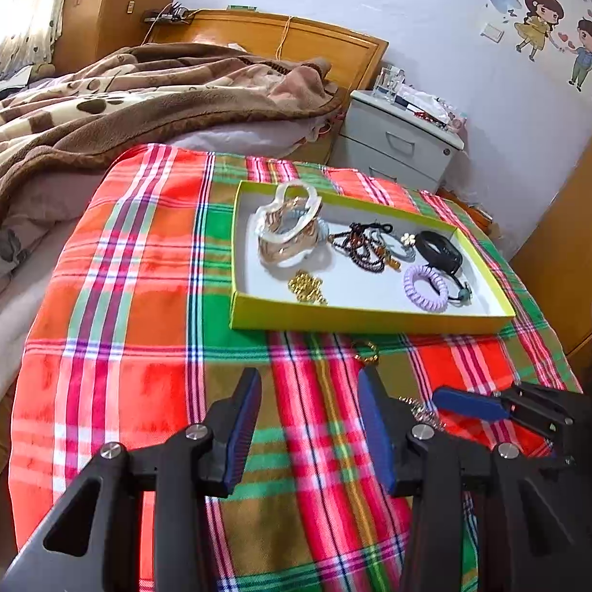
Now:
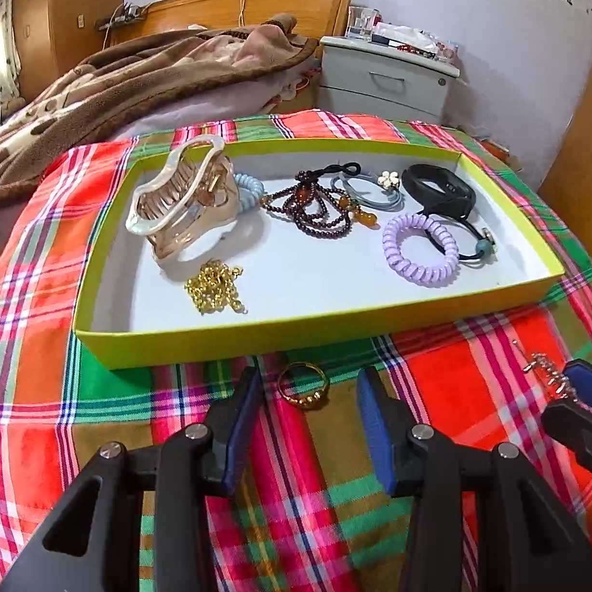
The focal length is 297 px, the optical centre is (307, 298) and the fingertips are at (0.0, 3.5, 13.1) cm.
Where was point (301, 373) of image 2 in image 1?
[361, 346]
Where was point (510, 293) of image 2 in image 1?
[477, 321]
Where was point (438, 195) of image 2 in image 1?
[437, 255]
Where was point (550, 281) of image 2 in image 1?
[504, 319]
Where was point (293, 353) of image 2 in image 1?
[355, 335]
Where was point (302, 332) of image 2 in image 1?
[363, 322]
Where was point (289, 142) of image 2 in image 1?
[342, 198]
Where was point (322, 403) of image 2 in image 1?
[375, 364]
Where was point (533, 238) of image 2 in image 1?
[498, 293]
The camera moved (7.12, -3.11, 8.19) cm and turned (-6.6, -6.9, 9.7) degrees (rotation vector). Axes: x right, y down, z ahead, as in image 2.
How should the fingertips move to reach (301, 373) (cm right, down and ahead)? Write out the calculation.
Match in image 1: (361, 346)
Lens distortion: small
With the camera's turn undone = (361, 346) rotated by (6.6, 6.9, -9.7) degrees = (403, 299)
Parallax in x = 403 − 301 = 102 px
Pixels from centre = 403 − 307 = 96 px
Depth = (focal length × move right − pixels from centre × move ahead) ÷ parallax = (297 × 7.12 − 96 × 8.19) ÷ 102 = (2114.64 − 786.24) ÷ 102 = 1328.4 ÷ 102 = 13.0 cm
Right of the camera = (x − centre x) × depth ÷ focal length = (301 − 307) × 13.0 ÷ 297 = -0.3 cm
Down from the camera = (y − centre y) × depth ÷ focal length = (373 − 298) × 13.0 ÷ 297 = 3.3 cm
Offset = (right, down, depth) − fingertips = (-0.3, 3.3, 13.0) − (0.0, 3.5, 13.1) = (-0.3, -0.2, -0.1) cm
Would closing now pinch that exact spot? yes
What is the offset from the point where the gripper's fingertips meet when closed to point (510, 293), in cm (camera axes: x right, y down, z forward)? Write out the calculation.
Match in image 1: (477, 321)
Lens distortion: large, but it has little effect on this depth
With the camera's turn undone = (477, 321) rotated by (6.6, 6.9, -9.7) degrees = (527, 253)
Parallax in y = 253 − 293 = -40 px
Pixels from centre = 253 − 298 = -45 px
Depth = (focal length × move down − pixels from centre × move ahead) ÷ parallax = (297 × (-3.11) − (-45) × 8.19) ÷ (-40) = (-923.67 − (-368.55)) ÷ (-40) = -555.12 ÷ (-40) = 13.9 cm
Right of the camera ≈ 11.4 cm
Down from the camera ≈ -0.3 cm
Offset = (right, down, depth) − fingertips = (11.4, -0.3, 13.9) − (0.0, 3.5, 13.1) = (11.4, -3.8, 0.8) cm
Would closing now pinch that exact spot? no
